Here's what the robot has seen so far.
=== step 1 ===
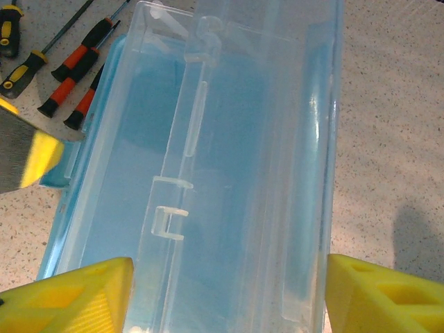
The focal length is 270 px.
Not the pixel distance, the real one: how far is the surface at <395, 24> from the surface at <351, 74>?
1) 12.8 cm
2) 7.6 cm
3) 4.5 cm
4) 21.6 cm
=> 1
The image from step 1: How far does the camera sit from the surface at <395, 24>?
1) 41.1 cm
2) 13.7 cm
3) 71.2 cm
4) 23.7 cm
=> 1
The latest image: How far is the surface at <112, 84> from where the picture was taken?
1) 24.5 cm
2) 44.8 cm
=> 1
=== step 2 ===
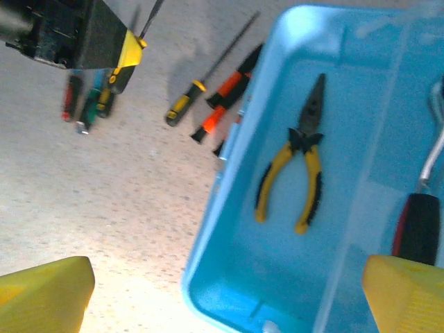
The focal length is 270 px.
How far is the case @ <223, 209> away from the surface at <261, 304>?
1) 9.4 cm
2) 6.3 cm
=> 1
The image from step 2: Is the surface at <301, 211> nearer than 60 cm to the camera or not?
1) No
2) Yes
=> 2
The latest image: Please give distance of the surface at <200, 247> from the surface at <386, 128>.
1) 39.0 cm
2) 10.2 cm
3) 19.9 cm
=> 3
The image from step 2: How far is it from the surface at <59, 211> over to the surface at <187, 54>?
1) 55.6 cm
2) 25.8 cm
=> 2
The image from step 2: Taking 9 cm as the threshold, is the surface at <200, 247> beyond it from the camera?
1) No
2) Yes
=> 2
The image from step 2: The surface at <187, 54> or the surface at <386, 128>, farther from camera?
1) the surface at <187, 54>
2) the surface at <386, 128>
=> 1
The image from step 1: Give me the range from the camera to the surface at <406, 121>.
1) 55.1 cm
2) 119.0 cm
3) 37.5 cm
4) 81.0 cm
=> 3
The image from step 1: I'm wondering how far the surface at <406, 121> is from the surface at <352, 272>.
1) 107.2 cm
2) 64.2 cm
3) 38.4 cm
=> 3
